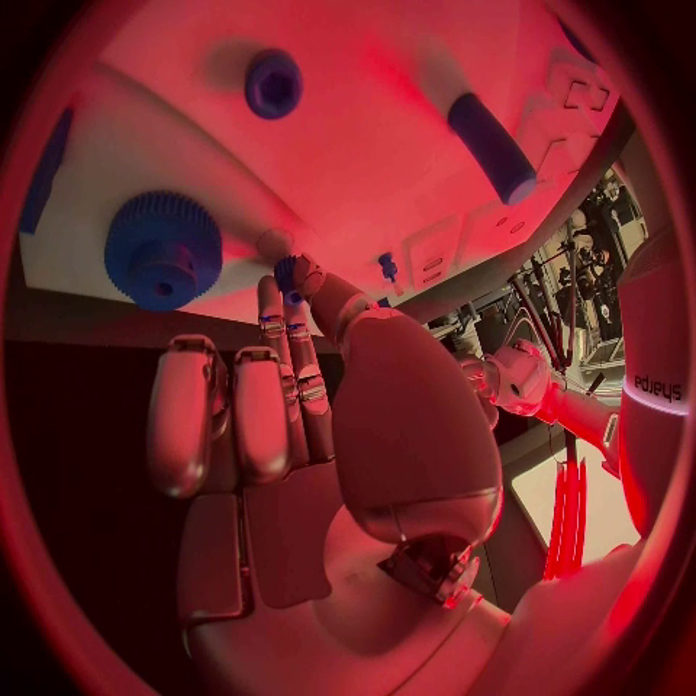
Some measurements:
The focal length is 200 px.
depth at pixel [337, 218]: 3.9 in.
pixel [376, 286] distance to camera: 8.9 in.
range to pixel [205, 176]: 2.2 in.
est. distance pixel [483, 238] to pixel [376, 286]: 5.4 in.
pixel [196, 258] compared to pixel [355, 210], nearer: Pixel [196, 258].
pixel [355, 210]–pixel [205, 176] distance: 3.0 in.
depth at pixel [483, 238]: 7.0 in.
